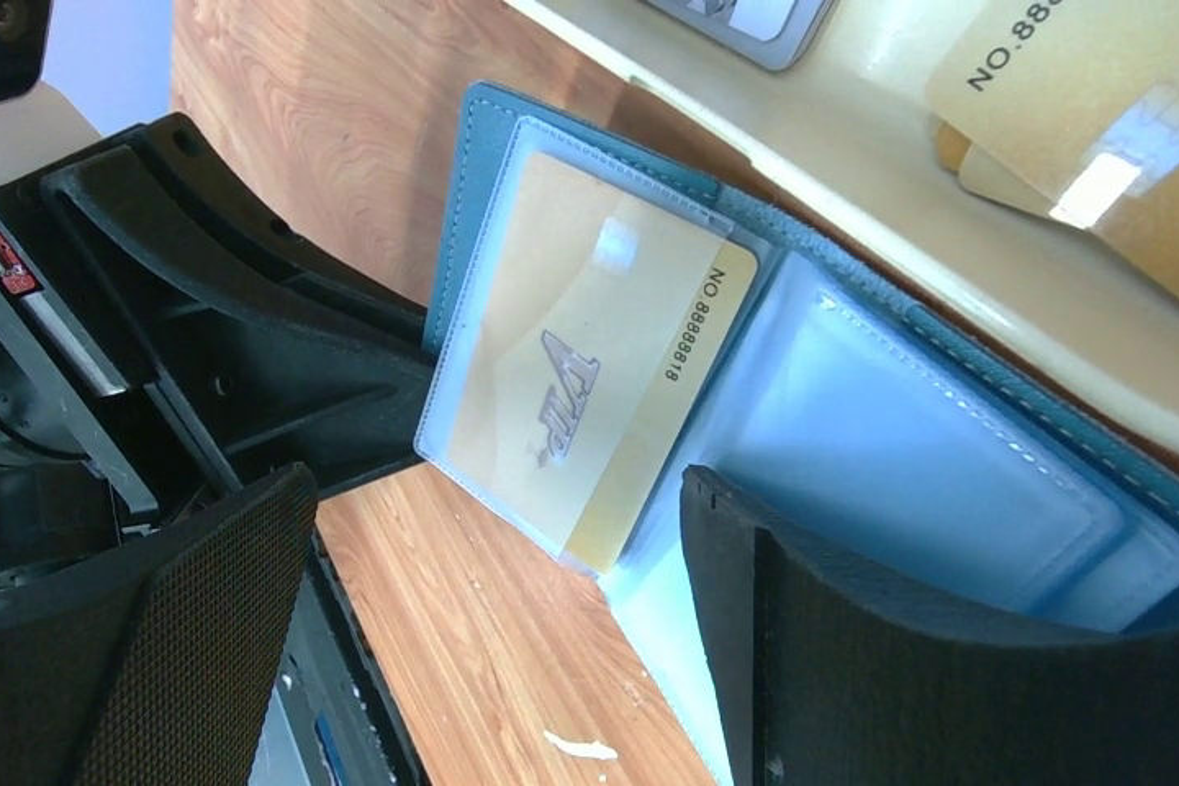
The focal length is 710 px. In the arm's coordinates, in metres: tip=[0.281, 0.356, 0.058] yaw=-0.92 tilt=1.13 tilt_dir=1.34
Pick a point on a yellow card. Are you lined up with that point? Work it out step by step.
Yellow card: at (587, 364)
Where the gripper would land if it went straight down: (586, 467)
Gap right in the image ≈ 0.005 m
Gap up in the image ≈ 0.024 m
Image right, in the arm's axes = (cos(yaw), sin(yaw)) = (cos(-0.92), sin(-0.92)) = (0.606, -0.796)
Image up, in the arm's axes = (-sin(yaw), cos(yaw)) = (0.796, 0.606)
Move = gap right · image right + gap up · image up = 0.005 · (0.606, -0.796) + 0.024 · (0.796, 0.606) = (0.022, 0.011) m
Goal = tip + move = (0.281, 0.356) + (0.022, 0.011) = (0.303, 0.367) m
Distance to move = √(0.022² + 0.011²) = 0.025 m
Lined up (within 0.02 m)? 0.025 ≥ 0.02, so no
